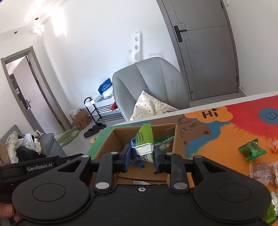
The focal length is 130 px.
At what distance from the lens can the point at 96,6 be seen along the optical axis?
1.41 meters

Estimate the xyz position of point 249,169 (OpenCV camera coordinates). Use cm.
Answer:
(22.8, 11.5, 18.6)

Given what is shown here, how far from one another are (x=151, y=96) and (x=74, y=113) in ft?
6.62

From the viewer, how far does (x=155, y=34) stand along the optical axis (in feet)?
4.99

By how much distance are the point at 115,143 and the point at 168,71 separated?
675 millimetres

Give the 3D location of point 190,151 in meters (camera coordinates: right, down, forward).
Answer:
(0.127, 0.095, 0.300)

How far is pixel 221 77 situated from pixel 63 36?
264.0cm

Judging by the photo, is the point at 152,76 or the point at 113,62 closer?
the point at 152,76

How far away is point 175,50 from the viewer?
156.9cm

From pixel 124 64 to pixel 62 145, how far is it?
1825 millimetres

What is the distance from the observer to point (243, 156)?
0.712 ft

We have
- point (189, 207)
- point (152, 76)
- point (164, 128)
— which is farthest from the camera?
point (152, 76)

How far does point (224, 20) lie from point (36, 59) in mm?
3257

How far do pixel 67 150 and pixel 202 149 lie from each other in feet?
7.20

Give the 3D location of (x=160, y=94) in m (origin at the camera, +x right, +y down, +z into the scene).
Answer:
(0.147, -0.128, 0.892)

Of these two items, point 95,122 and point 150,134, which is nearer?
point 150,134

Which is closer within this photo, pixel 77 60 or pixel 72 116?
pixel 77 60

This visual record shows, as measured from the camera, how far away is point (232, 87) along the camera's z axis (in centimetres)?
160.4

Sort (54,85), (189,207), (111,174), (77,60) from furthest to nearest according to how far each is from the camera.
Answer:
(54,85)
(77,60)
(111,174)
(189,207)

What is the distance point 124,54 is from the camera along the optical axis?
1764mm

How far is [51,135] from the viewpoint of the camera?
134.4cm

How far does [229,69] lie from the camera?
4.873 feet

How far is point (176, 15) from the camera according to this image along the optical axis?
1306mm
